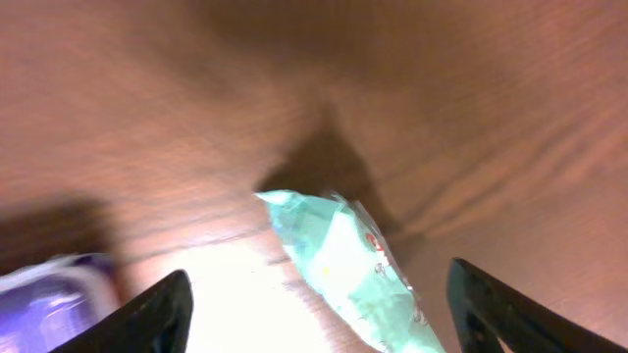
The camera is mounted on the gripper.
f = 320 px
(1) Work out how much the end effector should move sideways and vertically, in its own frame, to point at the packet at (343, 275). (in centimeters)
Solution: Right 1.6 cm / down 3.7 cm.
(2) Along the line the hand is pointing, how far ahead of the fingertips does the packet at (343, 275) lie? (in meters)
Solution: 0.049 m.
